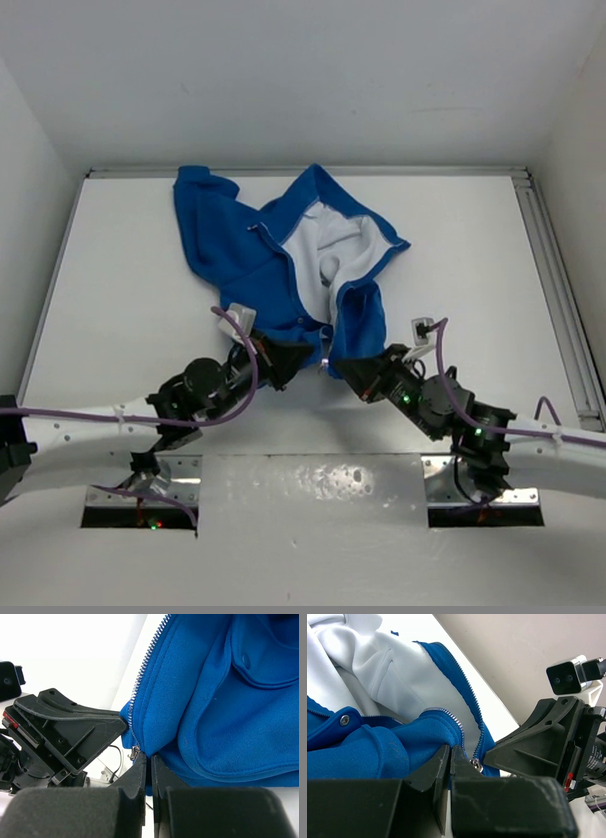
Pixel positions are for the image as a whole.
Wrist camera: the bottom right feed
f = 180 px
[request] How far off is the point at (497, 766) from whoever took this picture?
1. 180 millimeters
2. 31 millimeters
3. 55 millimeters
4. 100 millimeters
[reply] 1. 180 millimeters
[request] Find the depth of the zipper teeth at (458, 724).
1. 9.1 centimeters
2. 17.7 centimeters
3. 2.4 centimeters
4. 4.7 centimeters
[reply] 2. 17.7 centimeters
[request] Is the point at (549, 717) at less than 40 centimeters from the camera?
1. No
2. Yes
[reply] 2. Yes
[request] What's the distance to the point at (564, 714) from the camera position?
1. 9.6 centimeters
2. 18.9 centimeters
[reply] 2. 18.9 centimeters
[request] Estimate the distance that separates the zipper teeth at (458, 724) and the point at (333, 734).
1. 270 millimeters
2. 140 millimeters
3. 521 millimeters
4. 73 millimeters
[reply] 2. 140 millimeters
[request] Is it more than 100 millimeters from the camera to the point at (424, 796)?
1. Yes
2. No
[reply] 2. No
